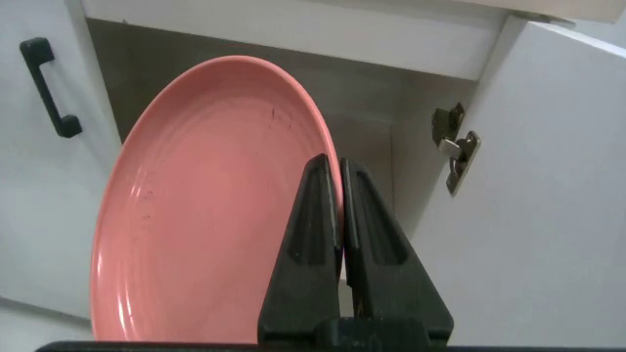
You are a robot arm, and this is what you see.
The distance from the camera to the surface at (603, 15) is 8.7 inches.
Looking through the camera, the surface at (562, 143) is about 7.2 inches away.
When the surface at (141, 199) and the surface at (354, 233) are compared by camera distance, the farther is the surface at (141, 199).
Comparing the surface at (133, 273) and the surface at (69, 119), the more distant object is the surface at (69, 119).
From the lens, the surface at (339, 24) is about 10.0 inches away.
